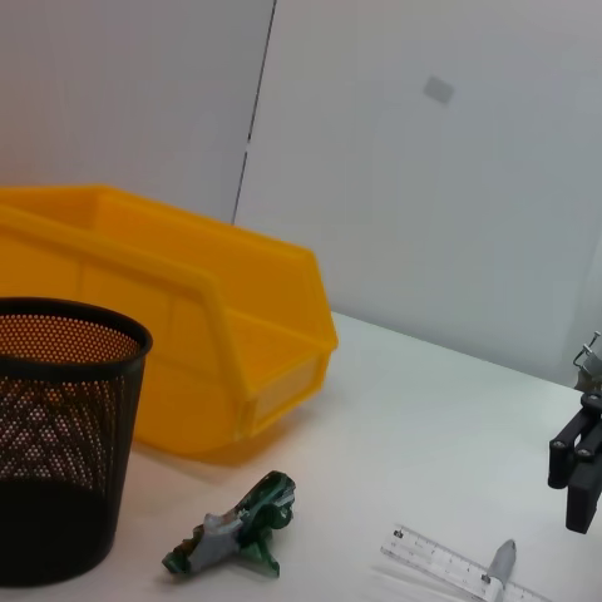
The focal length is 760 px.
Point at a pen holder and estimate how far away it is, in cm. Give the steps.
Position in the image: (57, 453)
Opposite edges: (76, 302), (76, 576)
Apparent size = 576 - 302 = 274 px
Real size ≈ 12.7 cm
Distance = focal length * real size / apparent size = 760 * 12.7 / 274 = 35.2 cm
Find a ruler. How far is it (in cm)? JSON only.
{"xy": [447, 565], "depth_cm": 42.3}
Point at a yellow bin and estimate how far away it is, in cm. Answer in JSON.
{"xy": [190, 339], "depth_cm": 44.8}
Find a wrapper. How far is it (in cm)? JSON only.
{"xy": [231, 543], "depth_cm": 37.7}
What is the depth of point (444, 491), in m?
0.52
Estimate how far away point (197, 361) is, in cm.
45.1
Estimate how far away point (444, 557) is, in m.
0.43
